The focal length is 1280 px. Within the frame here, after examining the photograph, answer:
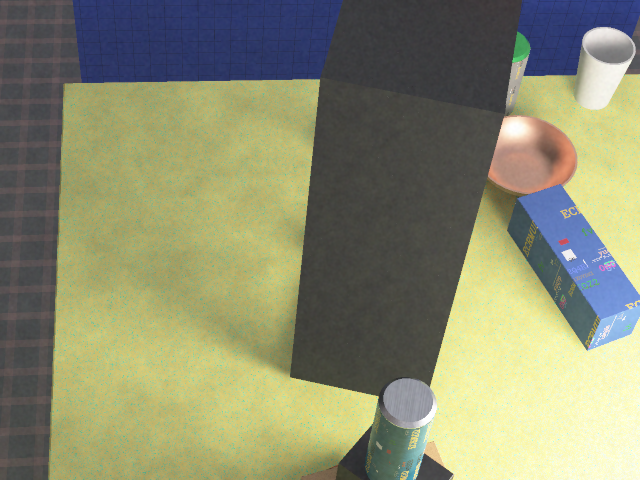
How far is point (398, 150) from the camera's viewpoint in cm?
118.6

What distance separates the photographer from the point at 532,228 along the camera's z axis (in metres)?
1.632

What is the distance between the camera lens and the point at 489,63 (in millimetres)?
1158

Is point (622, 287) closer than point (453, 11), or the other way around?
point (453, 11)

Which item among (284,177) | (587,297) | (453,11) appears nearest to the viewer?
(453,11)

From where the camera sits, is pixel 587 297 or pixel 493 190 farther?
pixel 493 190

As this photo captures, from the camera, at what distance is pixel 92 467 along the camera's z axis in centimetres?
145.4

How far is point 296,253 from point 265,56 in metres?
0.731

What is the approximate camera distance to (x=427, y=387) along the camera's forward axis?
1159 mm

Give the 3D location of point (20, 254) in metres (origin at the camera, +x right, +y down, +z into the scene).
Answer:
(-0.561, 0.027, 2.398)

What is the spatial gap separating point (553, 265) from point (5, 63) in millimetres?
1496

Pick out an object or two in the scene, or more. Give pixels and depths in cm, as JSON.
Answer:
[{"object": "bowl", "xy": [531, 156], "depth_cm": 178.0}, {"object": "cup", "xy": [602, 66], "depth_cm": 176.6}]

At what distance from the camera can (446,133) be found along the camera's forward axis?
1156 mm

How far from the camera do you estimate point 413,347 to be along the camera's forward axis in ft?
4.719

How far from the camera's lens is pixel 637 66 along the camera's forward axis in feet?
9.247

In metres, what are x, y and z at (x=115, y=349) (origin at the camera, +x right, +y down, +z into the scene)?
(-0.248, 0.133, 1.549)

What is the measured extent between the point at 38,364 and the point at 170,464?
2.824ft

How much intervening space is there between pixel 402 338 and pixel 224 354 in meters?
0.246
